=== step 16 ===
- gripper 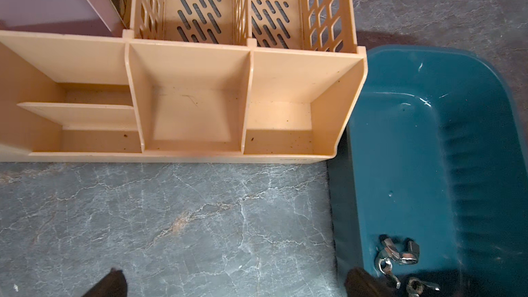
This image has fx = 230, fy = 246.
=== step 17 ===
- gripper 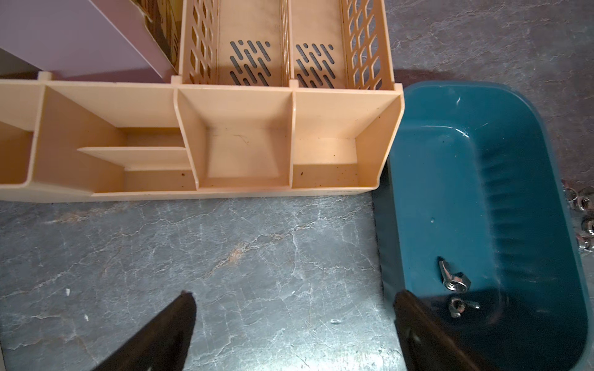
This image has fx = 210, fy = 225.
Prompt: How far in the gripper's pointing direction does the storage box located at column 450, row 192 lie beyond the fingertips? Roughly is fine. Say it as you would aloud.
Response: sixteen centimetres

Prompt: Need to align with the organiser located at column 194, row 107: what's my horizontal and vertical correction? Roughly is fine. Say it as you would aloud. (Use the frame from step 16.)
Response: left: four centimetres, up: three centimetres

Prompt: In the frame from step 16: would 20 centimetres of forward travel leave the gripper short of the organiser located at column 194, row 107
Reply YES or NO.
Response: NO

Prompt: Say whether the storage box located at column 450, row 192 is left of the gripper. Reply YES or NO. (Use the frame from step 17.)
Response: NO

